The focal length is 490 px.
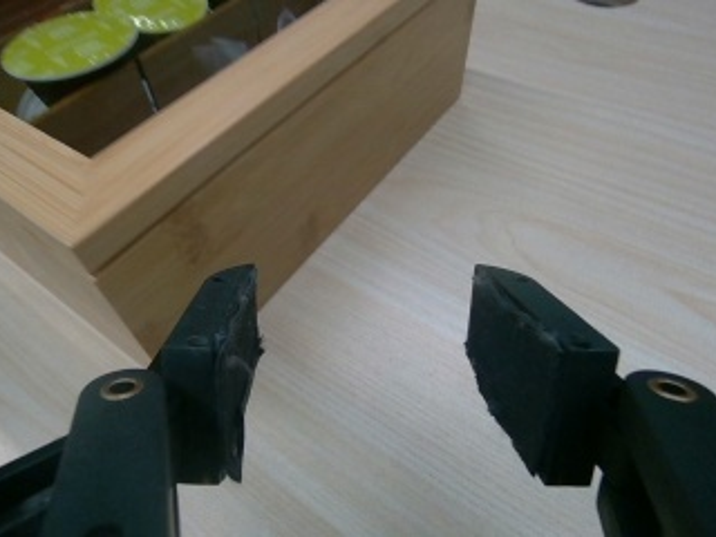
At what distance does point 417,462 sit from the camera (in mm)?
165

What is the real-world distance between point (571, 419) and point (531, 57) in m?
0.31

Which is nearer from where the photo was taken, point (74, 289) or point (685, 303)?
point (74, 289)

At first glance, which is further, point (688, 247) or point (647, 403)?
point (688, 247)

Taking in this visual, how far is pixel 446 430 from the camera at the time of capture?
0.17 m

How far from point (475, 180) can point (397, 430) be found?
0.14m

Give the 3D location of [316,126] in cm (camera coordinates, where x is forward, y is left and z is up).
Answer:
(17.8, 1.6, 5.2)

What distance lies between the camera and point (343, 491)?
0.16m

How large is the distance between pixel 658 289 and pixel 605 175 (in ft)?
0.23

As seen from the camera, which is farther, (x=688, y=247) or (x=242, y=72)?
(x=688, y=247)

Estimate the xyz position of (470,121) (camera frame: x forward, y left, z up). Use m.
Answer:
(0.280, -0.063, 0.083)

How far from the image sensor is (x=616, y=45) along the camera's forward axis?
32.8cm

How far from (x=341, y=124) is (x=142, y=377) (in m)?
0.15

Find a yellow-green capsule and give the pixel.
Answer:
[68,43]

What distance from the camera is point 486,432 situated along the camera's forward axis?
0.558ft

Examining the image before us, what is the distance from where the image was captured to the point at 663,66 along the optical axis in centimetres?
31.1

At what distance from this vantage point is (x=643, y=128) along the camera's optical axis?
27.3cm

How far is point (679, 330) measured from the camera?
194 mm
